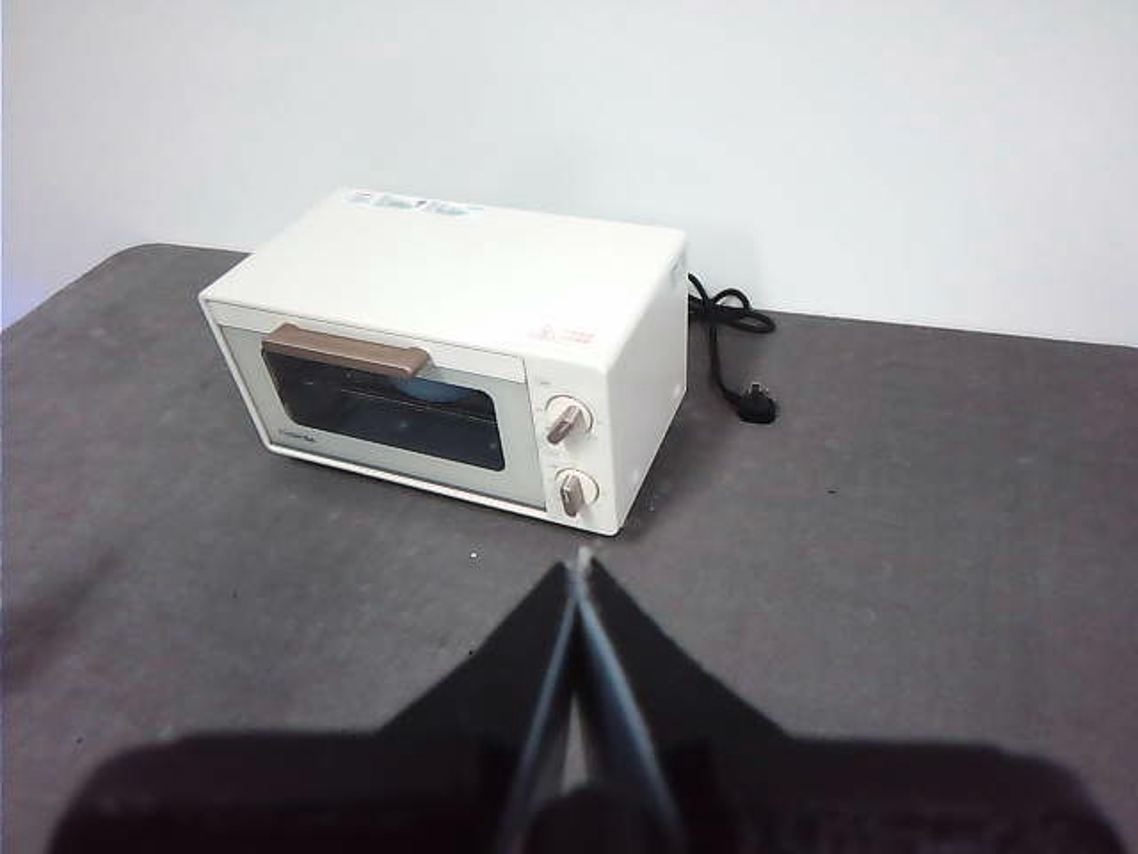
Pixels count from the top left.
Input: Could you tell me the width of the oven at (452,354)? Tell me briefly.
Output: Probably around 26.2 cm.
Input: Please estimate the real-world length of the oven at (452,354), taking its longest visible dimension. Answer in a sentence.
Output: I'd say 42.0 cm.
Input: What is the depth value of the oven at (452,354)? Tell me briefly.
Output: Approximately 59.4 cm.
